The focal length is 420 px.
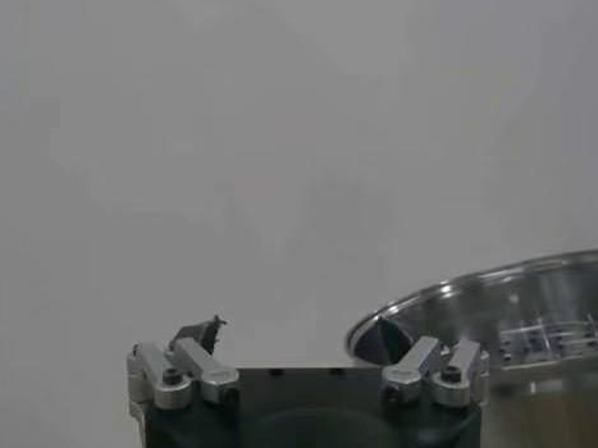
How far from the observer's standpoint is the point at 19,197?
574 millimetres

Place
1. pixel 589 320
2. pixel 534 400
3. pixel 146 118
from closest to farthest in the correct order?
1. pixel 534 400
2. pixel 589 320
3. pixel 146 118

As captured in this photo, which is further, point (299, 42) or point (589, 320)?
point (299, 42)

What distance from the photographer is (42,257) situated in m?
0.585

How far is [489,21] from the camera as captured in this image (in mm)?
669

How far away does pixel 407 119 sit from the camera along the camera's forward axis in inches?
25.60

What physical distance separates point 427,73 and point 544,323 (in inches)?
15.40

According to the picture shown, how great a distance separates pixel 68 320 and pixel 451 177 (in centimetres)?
61.3

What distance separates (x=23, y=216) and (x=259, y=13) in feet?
1.458

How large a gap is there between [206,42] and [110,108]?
0.538 ft

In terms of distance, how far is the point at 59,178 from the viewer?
0.579 meters

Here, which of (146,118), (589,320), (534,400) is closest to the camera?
(534,400)

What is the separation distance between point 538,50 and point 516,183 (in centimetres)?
21.4

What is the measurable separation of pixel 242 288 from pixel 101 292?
0.206 meters

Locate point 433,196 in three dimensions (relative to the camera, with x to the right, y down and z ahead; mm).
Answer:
(204, -42, 653)

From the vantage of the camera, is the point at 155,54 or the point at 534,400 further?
the point at 155,54

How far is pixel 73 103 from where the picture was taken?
570mm

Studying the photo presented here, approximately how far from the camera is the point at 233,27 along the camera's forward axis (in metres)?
0.598

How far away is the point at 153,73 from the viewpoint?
583 millimetres

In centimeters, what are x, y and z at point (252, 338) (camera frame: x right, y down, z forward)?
(-7.1, 17.5, 64.0)

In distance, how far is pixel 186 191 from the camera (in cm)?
60.7

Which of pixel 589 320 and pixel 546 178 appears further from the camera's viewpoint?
pixel 546 178

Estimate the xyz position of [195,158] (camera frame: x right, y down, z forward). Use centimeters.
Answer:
(-15.1, -9.5, 60.5)
